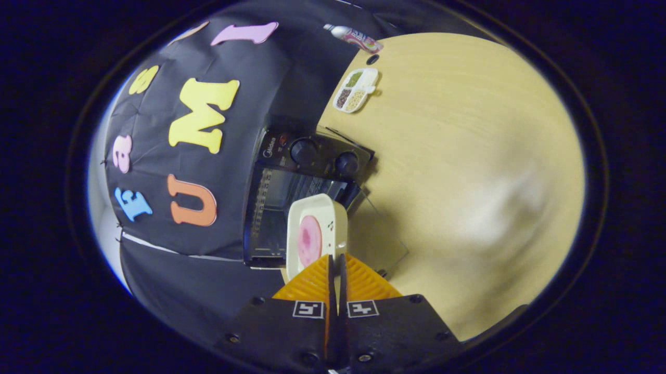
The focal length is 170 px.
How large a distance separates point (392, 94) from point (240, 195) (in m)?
0.761

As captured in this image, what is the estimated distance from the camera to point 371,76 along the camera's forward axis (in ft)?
1.007

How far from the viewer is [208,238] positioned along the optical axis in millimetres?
769

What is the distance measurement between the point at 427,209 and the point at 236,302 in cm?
99.8

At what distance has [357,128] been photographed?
0.364 m

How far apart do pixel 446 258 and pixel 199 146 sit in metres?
0.862

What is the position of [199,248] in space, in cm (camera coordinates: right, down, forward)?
(-91.6, 44.7, 78.6)

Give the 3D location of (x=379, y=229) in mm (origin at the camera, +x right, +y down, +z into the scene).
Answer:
(78, 76, 275)

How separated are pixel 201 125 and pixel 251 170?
561 millimetres

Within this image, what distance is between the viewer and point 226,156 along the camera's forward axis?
0.595 meters

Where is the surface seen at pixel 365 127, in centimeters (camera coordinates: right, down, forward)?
(6.9, -16.0, 33.9)

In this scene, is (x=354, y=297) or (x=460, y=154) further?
(x=460, y=154)

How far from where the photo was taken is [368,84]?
0.316 metres

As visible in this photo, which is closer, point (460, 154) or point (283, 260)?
point (460, 154)

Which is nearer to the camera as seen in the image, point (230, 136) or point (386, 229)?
point (386, 229)

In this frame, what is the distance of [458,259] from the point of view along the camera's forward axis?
0.147 m

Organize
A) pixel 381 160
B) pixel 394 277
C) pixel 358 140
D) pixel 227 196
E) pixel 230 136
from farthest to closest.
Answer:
pixel 227 196
pixel 230 136
pixel 358 140
pixel 381 160
pixel 394 277

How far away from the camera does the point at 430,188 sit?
0.668 feet

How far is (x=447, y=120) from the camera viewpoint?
177mm

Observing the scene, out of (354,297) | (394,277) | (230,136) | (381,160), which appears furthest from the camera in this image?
(230,136)

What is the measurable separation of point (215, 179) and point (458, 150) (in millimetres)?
843

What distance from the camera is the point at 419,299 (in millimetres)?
61

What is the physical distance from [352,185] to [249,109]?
0.554 meters
